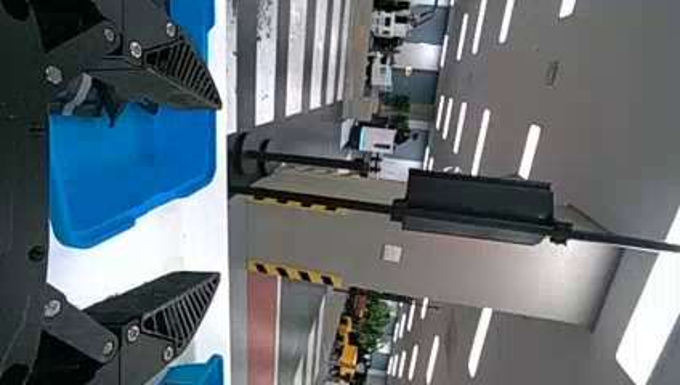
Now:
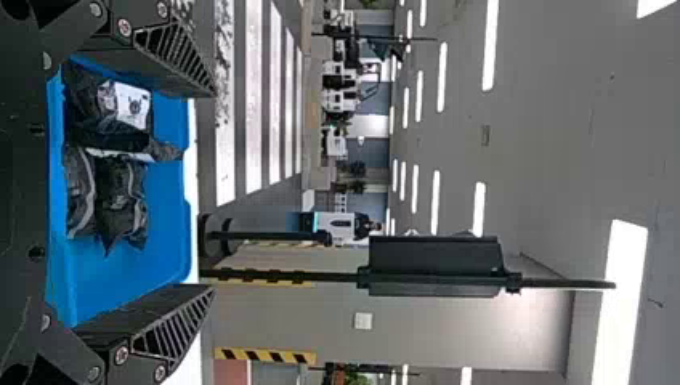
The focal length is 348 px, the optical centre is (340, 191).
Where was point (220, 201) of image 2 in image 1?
[259, 120]
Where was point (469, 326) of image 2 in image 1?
[500, 271]
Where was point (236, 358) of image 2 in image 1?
[267, 273]
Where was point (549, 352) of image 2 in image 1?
[581, 305]
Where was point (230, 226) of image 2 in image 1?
[267, 147]
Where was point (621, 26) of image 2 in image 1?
out of view
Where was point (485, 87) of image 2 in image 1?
[563, 12]
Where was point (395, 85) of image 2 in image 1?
[453, 11]
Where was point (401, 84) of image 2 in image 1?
[461, 9]
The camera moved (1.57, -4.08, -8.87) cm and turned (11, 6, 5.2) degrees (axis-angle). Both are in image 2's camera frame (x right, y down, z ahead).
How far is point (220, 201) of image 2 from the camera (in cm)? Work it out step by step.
Match in image 1: (259, 120)
Lens distortion: small
With the camera's turn undone = (259, 120) rotated by (-11, -6, -5.2) degrees = (218, 196)
Shift in y = 196 - 201 = -5 px, too small to triangulate
Depth: about 280.2 cm
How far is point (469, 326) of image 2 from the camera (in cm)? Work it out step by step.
Match in image 1: (500, 271)
Lens distortion: small
With the camera's turn undone = (500, 271) rotated by (-11, -6, -5.2) degrees = (475, 326)
Shift in x = 475 - 469 = 6 px, too small to triangulate
Depth: about 259.1 cm
